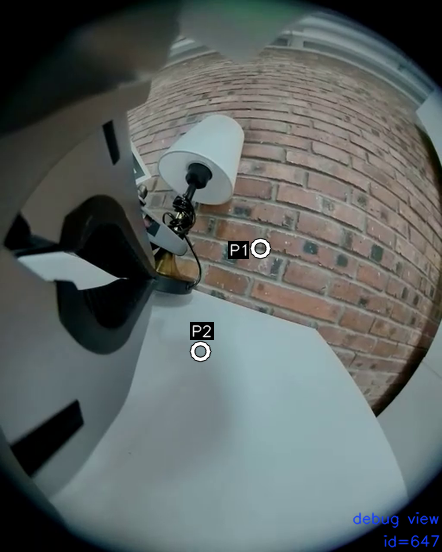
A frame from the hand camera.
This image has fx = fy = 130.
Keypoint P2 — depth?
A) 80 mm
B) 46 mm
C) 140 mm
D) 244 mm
C
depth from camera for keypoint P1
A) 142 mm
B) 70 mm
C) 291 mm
C
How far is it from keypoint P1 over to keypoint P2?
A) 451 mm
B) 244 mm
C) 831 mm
B
